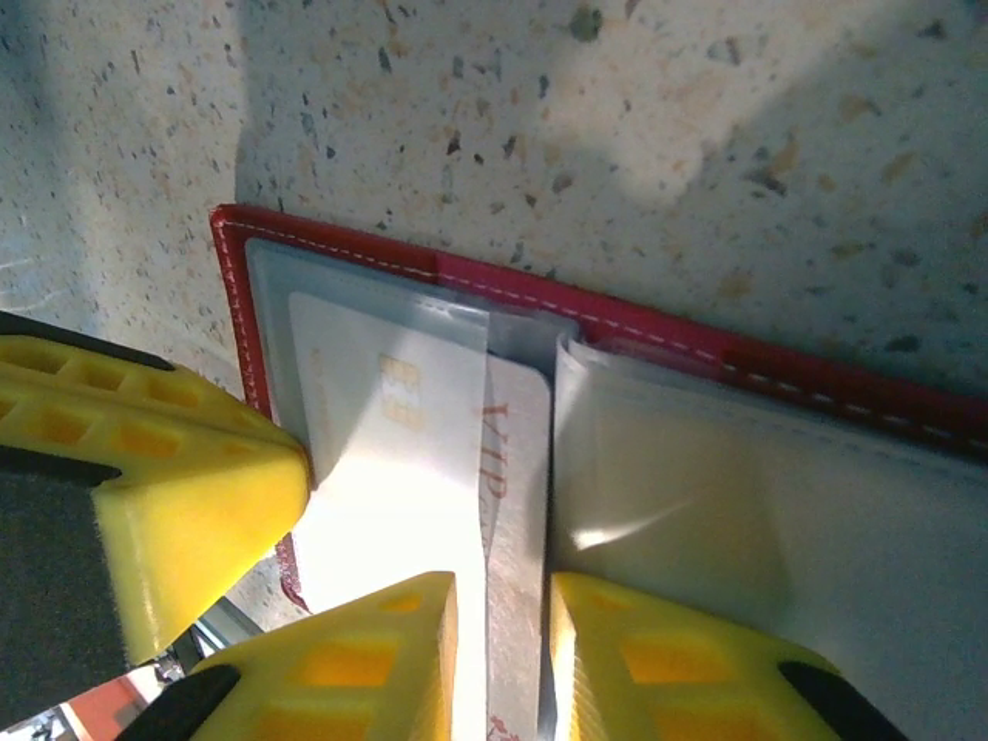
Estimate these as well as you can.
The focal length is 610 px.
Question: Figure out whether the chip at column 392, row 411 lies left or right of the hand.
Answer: I'd say left.

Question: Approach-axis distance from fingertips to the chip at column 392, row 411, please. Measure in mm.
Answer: Roughly 18 millimeters.

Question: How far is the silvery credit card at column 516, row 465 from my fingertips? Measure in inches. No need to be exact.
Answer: Approximately 1 inch.

